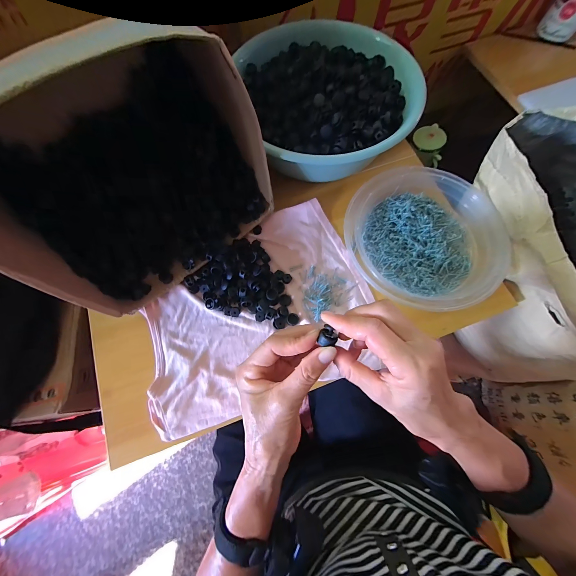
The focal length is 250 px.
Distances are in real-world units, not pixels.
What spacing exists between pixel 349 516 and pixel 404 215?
396mm

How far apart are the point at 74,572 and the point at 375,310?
108.5 centimetres

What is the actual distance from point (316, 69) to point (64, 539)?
4.120 feet

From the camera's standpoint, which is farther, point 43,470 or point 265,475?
point 43,470

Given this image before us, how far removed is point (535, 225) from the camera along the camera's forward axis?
318 mm

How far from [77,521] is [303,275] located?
3.249ft

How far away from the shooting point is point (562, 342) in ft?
1.150

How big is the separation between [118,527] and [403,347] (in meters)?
0.994

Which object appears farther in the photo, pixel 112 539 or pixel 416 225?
pixel 112 539

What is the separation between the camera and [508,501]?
0.748 ft

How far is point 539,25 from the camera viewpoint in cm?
59.3

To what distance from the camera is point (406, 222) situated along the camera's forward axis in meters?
0.378

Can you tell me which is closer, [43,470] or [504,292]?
[504,292]

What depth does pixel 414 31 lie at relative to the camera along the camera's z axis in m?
0.538

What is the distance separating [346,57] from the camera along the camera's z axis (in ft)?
1.279

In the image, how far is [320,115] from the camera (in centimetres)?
33.0

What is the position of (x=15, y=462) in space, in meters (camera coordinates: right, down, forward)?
(-0.553, 0.354, 0.510)

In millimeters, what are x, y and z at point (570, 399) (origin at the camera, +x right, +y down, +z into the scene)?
(622, 246, 553)

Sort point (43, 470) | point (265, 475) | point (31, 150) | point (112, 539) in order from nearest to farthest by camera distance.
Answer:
point (265, 475), point (31, 150), point (43, 470), point (112, 539)

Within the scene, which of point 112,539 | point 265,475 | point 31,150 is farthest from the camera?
point 112,539

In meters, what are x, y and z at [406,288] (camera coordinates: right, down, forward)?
(0.170, 0.000, 0.360)

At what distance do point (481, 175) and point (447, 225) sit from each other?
9.4cm

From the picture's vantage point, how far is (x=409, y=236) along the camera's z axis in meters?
0.374
